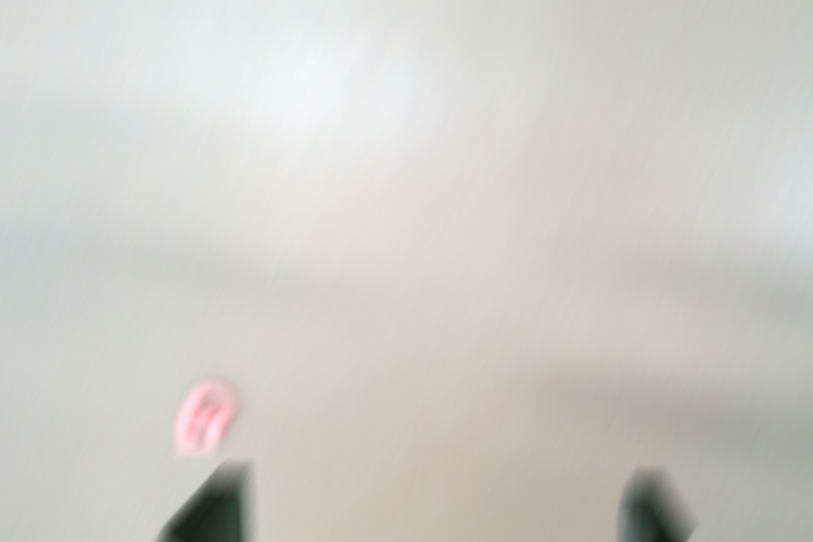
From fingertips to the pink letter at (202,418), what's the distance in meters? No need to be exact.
0.34 meters
